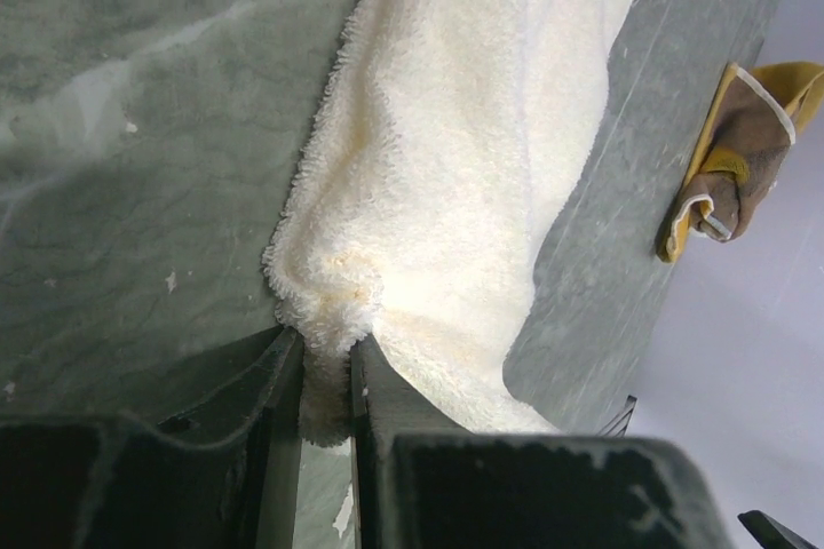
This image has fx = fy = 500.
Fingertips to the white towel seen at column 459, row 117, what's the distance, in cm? The gap is 7.4 centimetres.
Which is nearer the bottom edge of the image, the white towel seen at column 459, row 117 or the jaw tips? The jaw tips are nearer the bottom of the image than the white towel seen at column 459, row 117.
